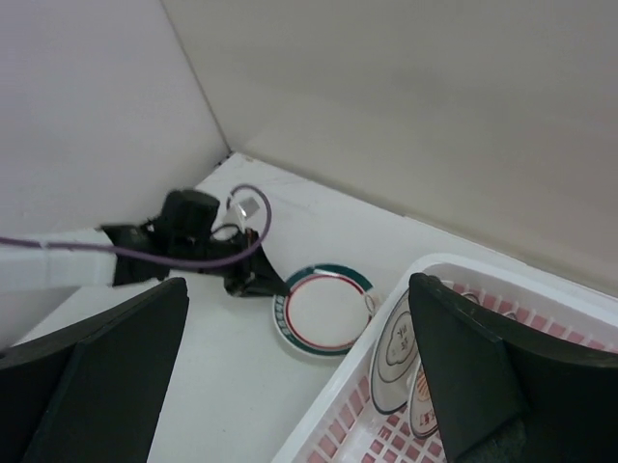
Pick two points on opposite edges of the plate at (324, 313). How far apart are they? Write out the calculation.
Real size ≈ 16.9 cm
Edge pixels: (294, 348), (351, 269)
Apparent size = √((351 − 294)² + (348 − 269)²) = 97 px
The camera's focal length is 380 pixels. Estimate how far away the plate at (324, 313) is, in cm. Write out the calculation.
Distance = focal length × real size ÷ apparent size = 380 × 16.9 ÷ 97 = 66.2 cm
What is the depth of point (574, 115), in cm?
42.8
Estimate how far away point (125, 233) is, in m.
0.51
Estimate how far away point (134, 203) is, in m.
0.87
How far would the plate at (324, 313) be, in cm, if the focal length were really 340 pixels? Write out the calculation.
Distance = focal length × real size ÷ apparent size = 340 × 16.9 ÷ 97 = 59.2 cm
